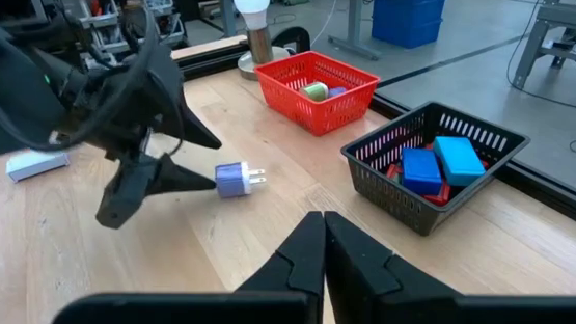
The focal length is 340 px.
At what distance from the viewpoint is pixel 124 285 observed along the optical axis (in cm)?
27.8

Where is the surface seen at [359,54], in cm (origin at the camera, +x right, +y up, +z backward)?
(63.2, 94.8, -297.6)

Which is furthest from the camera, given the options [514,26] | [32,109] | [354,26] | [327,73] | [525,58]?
[514,26]

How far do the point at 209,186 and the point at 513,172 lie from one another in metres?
0.31

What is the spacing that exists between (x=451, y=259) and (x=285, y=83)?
0.36m

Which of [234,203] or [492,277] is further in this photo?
[234,203]

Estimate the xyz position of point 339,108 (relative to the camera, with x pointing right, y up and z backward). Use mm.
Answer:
(67, 69, -439)

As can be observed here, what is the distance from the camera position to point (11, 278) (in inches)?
11.33

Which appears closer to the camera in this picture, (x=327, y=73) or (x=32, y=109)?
(x=32, y=109)

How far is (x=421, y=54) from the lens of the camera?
9.629ft

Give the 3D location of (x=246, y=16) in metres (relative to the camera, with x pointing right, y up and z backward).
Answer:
(-0.068, 0.239, -0.554)

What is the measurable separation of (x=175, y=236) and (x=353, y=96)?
275 mm

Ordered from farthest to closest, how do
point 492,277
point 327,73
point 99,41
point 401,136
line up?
point 99,41 → point 327,73 → point 401,136 → point 492,277

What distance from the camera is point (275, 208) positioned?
343 millimetres

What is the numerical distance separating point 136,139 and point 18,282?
158mm

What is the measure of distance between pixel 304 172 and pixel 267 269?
1.055 feet

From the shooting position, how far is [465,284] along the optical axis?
26.4 centimetres

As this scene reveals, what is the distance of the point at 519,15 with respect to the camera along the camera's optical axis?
12.021 feet

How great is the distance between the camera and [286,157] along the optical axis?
413 millimetres

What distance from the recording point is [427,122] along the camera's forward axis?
15.62 inches

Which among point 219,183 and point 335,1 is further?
point 335,1

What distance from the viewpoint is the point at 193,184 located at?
0.33m

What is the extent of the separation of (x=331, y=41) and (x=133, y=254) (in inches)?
126.90
